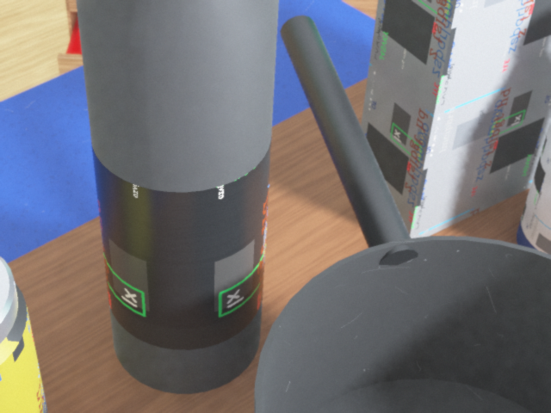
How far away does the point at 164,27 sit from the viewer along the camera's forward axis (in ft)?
1.262

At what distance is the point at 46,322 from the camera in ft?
1.901

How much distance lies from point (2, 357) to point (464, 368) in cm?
26.2

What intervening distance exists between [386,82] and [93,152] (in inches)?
8.29

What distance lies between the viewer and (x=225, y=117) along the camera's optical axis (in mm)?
419

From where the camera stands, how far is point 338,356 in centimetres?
51.7

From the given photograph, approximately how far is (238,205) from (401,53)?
169 millimetres

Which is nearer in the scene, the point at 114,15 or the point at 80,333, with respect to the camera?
the point at 114,15

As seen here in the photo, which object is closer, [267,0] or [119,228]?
[267,0]

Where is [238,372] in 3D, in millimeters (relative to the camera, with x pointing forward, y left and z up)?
(554, 22, -96)

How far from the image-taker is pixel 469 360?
0.541 m

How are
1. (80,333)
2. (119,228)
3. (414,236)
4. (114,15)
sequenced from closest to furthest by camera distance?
(114,15) < (119,228) < (80,333) < (414,236)

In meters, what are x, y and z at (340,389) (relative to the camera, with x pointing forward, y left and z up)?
(0.539, -0.036, -0.102)

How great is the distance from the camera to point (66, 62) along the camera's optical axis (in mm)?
1494

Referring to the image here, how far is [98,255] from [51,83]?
0.197 meters

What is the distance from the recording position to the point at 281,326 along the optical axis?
17.37 inches

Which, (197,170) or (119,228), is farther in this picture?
(119,228)

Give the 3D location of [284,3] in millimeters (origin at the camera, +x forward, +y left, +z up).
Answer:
(862, -8, 182)

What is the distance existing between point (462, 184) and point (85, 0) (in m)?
0.315

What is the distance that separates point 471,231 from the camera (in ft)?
2.144

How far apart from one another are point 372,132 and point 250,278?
165mm

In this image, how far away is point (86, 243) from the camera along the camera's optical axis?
0.629m

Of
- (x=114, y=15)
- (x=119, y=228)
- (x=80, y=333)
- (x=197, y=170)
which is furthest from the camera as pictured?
(x=80, y=333)
